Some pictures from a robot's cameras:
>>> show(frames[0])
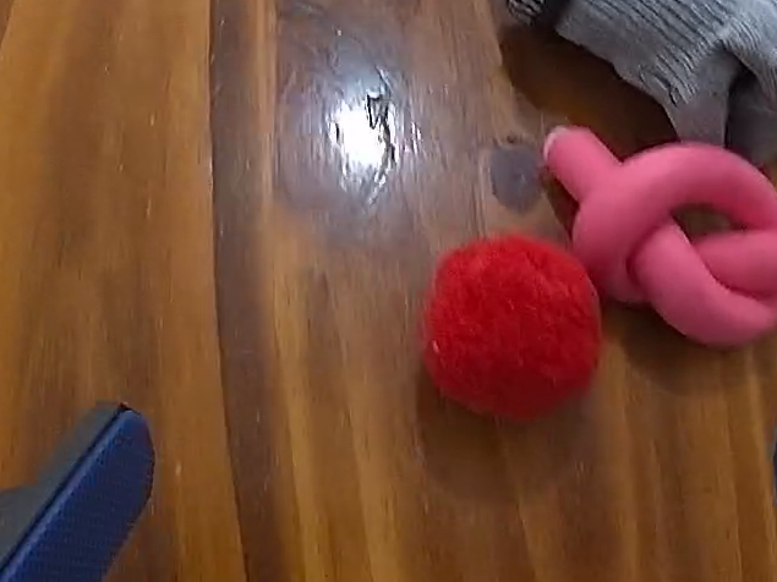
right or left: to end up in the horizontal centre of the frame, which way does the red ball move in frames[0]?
Left.

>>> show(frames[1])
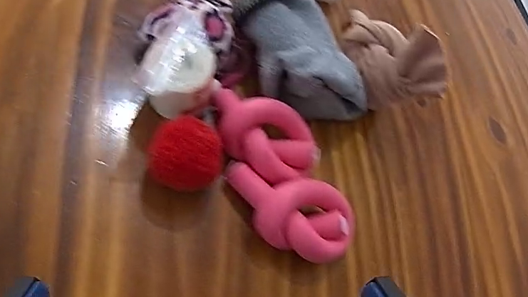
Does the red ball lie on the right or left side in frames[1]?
Left.

